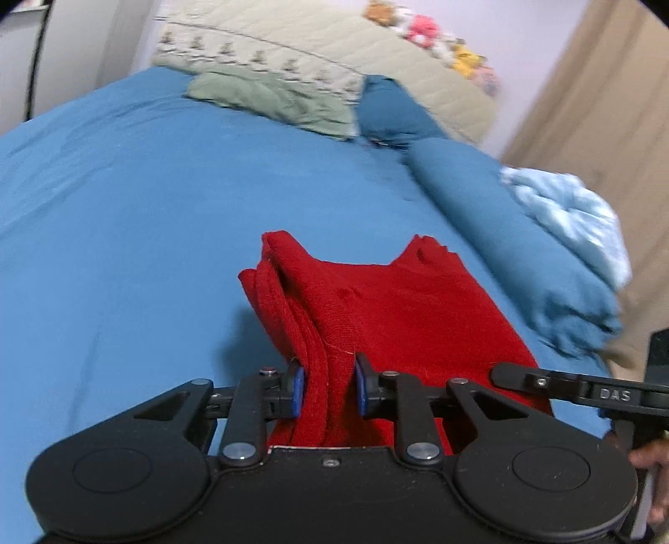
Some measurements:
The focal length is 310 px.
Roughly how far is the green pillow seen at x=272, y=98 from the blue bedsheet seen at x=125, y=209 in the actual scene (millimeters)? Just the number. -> 809
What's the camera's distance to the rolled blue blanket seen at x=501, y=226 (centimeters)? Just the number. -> 69.5
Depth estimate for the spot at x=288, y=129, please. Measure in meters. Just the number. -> 0.936
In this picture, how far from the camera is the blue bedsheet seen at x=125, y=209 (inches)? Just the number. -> 13.9
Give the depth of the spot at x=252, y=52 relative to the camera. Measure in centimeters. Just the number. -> 105.6
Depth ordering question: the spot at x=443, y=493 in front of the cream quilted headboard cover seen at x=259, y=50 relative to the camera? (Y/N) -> Y
